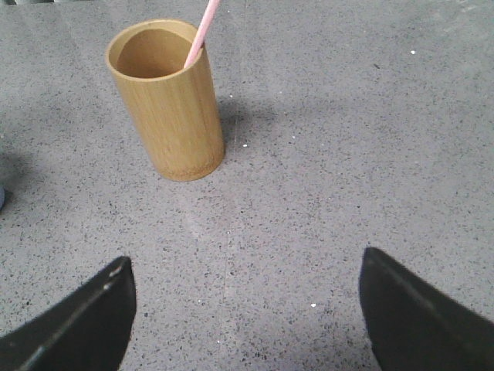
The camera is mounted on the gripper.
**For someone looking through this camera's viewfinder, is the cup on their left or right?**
left

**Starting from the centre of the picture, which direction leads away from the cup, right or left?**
right

